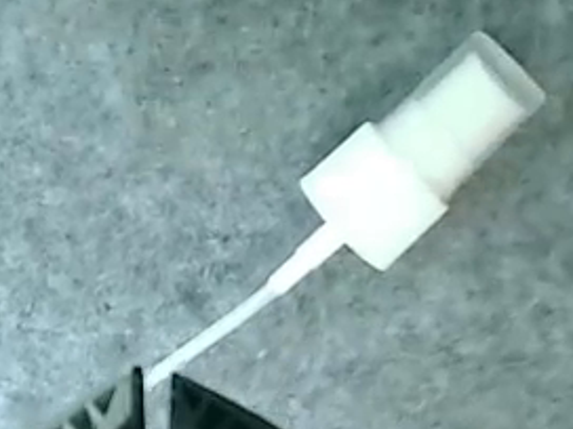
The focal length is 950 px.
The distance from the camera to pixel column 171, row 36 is 173 mm.
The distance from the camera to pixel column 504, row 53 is 176 mm.
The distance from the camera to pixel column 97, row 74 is 175 mm.
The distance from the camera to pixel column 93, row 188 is 182 mm.
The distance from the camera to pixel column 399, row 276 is 189 mm.
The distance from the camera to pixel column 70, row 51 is 174 mm.
